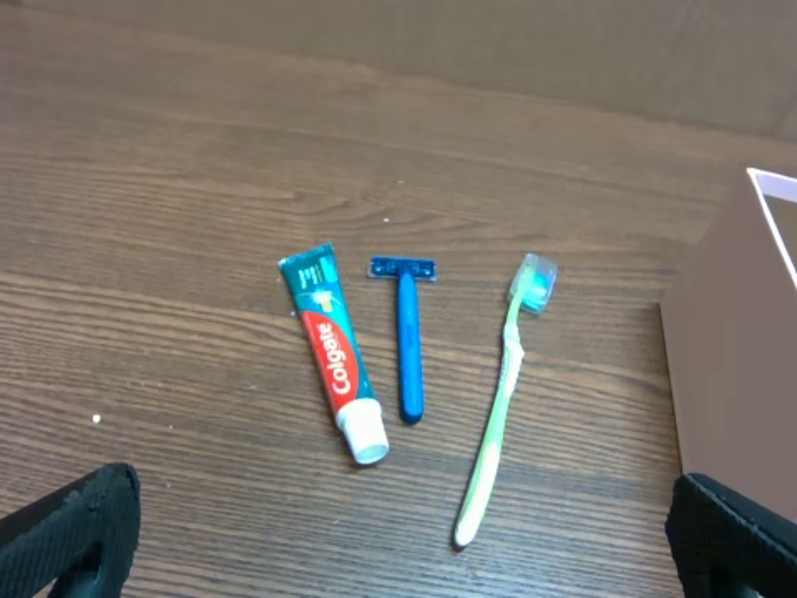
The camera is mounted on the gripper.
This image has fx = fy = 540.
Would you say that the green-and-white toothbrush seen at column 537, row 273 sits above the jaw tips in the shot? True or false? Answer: True.
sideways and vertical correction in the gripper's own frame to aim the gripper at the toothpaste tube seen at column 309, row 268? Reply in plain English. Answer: Aligning the claw with the toothpaste tube seen at column 309, row 268 in the gripper's own frame takes 0.058 metres left and 0.050 metres down.
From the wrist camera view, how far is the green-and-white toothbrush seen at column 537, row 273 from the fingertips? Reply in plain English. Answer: The gap between the jaw tips and the green-and-white toothbrush is about 0.271 metres.
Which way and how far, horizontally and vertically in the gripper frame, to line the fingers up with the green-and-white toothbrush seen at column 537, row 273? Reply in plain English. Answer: To line the gripper up with the green-and-white toothbrush seen at column 537, row 273 in its own frame, it should move 0.083 metres right and 0.065 metres down.
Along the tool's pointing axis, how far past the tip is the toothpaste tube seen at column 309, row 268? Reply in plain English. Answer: The approach depth from the fingertips to the toothpaste tube is about 0.221 metres.
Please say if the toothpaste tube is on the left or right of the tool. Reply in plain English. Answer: To bring the tool in line with the toothpaste tube, nudge it left.
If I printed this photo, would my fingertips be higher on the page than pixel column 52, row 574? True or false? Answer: True.
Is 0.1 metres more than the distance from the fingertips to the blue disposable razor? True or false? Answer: false
